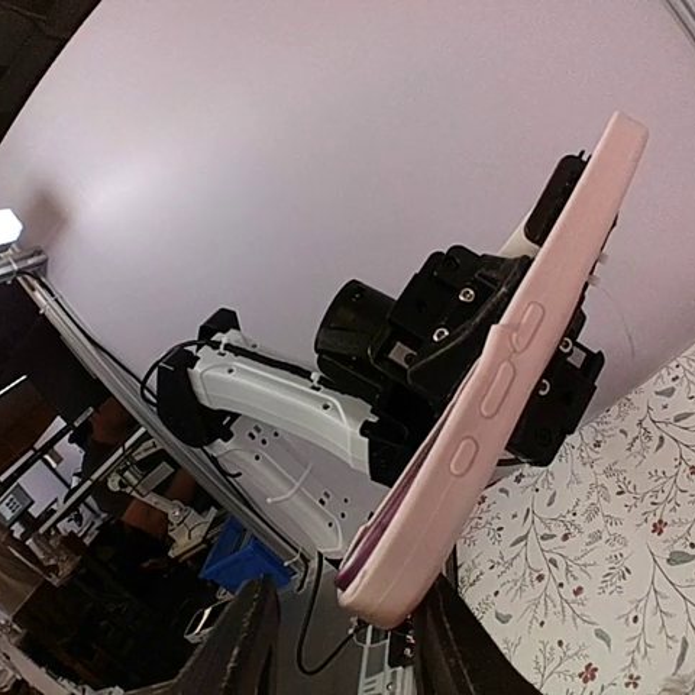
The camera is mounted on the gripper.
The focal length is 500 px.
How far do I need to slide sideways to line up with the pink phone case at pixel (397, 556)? right by 0.9 cm
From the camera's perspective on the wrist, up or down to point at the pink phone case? up
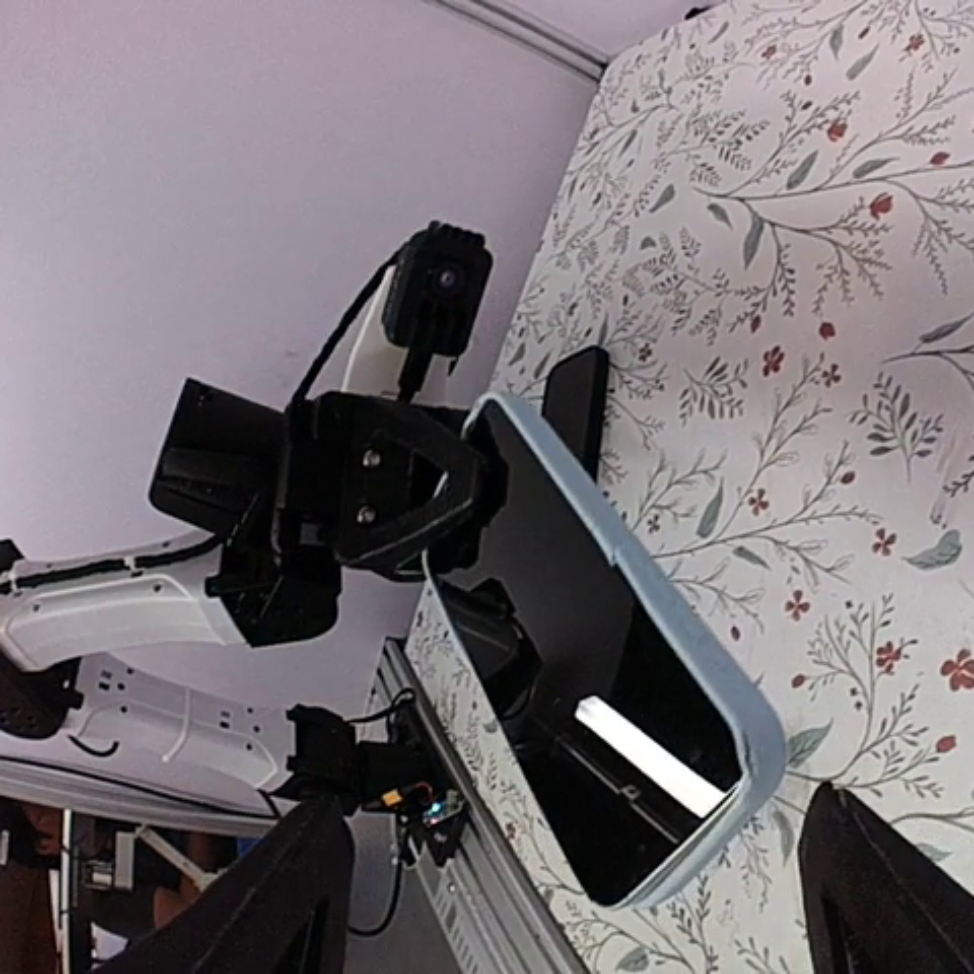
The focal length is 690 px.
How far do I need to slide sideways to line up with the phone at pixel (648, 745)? right by 1.8 cm
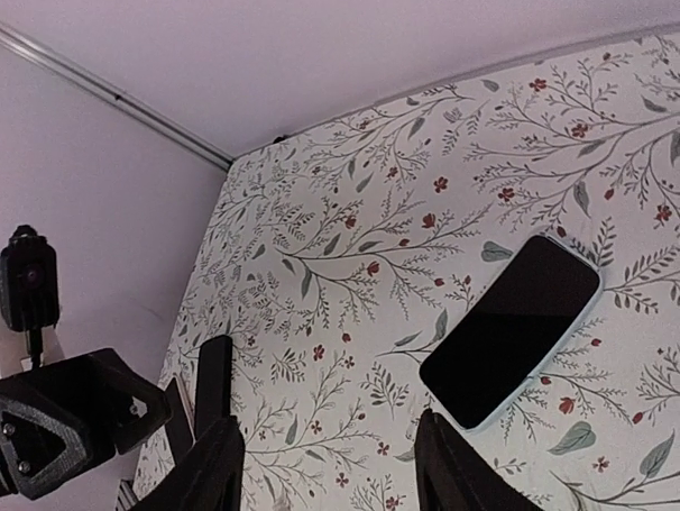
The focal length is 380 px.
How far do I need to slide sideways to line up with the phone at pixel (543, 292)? right by 15.6 cm
